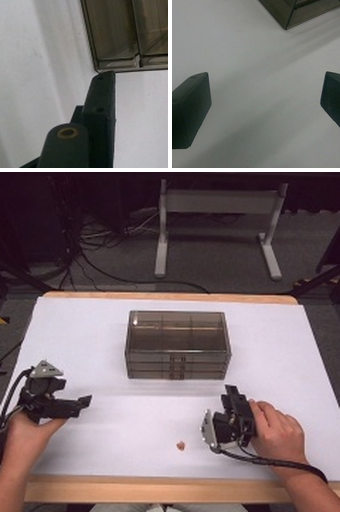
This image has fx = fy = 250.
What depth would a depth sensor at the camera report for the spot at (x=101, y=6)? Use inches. 6.7
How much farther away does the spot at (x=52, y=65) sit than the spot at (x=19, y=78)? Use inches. 0.8
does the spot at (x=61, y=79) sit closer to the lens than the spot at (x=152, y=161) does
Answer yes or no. yes
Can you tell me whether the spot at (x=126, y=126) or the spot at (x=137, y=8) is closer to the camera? spot at (x=137, y=8)
